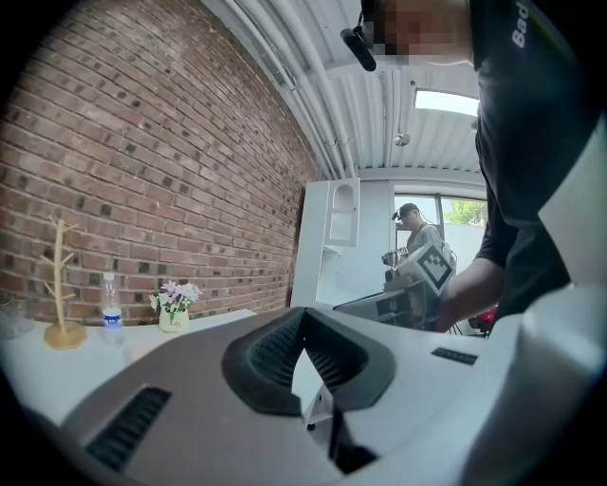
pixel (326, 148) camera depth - 1.72 metres
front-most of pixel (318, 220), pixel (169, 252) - pixel (169, 252)
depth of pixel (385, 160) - 2.11 metres
